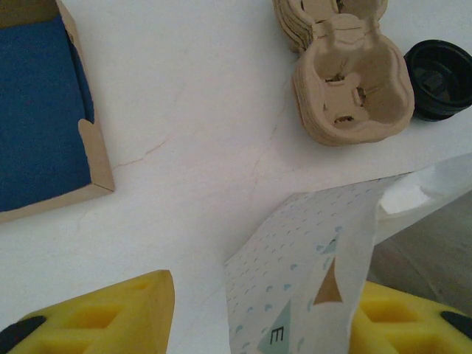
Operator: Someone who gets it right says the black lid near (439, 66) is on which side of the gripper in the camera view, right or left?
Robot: Right.
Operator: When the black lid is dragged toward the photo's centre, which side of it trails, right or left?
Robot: Right.
